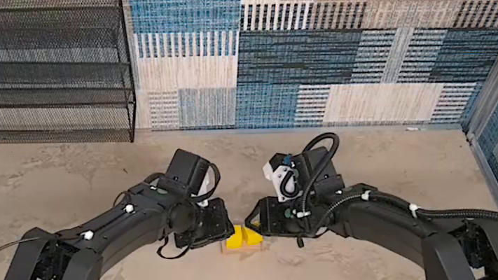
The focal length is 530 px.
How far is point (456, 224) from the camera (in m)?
0.59
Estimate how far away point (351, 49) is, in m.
1.12
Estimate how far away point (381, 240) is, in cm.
69.3
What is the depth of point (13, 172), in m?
1.16
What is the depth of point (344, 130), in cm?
125.5
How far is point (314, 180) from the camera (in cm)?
81.3
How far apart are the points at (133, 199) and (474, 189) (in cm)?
78.9
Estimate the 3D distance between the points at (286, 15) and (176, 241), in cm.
49.7
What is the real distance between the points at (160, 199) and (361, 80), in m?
0.65
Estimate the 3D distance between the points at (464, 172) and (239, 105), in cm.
51.1
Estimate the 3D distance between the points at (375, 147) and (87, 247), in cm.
82.2
